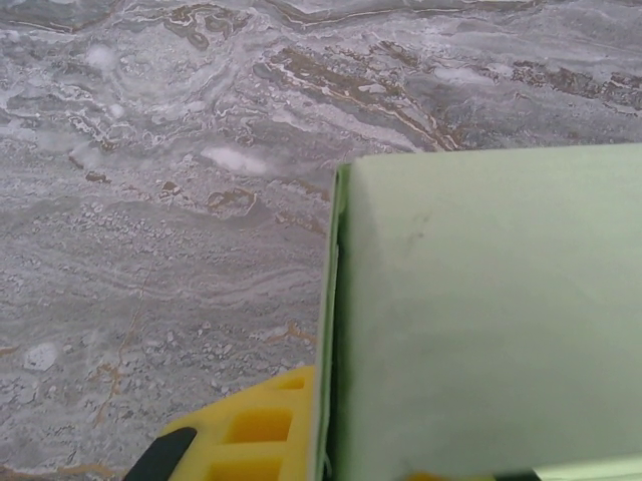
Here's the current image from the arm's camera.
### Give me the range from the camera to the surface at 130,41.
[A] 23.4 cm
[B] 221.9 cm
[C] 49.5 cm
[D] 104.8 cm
[A]

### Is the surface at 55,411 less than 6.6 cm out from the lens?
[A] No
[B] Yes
[A]

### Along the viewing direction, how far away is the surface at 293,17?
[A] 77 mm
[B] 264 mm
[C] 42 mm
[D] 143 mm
[B]

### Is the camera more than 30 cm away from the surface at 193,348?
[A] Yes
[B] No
[B]

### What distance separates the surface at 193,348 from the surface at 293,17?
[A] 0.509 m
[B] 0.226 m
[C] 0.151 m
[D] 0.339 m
[B]

